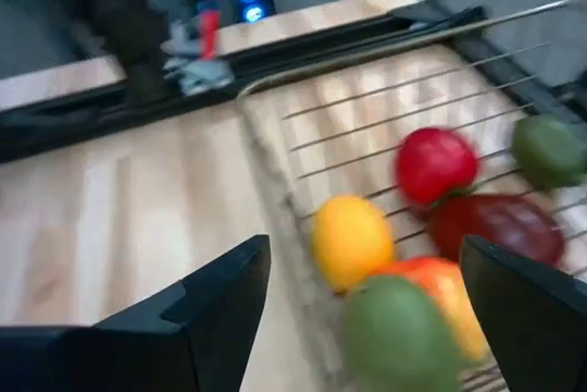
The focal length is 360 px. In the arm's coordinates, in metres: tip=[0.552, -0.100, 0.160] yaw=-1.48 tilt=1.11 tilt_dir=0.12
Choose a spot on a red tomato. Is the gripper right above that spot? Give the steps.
Red tomato: pixel (437, 164)
Going straight down, the gripper lands at: (375, 331)
Gap right in the image ~ 0.053 m
Gap up in the image ~ 0.129 m
Image right, in the arm's axes = (cos(yaw), sin(yaw)) = (cos(-1.48), sin(-1.48)) = (0.091, -0.996)
Image up, in the arm's axes = (-sin(yaw), cos(yaw)) = (0.996, 0.091)
Move = gap right * image right + gap up * image up = 0.053 * (0.091, -0.996) + 0.129 * (0.996, 0.091) = (0.133, -0.041) m
Target = tip + move = (0.552, -0.100) + (0.133, -0.041) = (0.685, -0.141) m
Distance to move = sqrt(0.133**2 + (-0.041)**2) = 0.139 m
Lined up (within 0.02 m)? 0.139 >= 0.02, so no
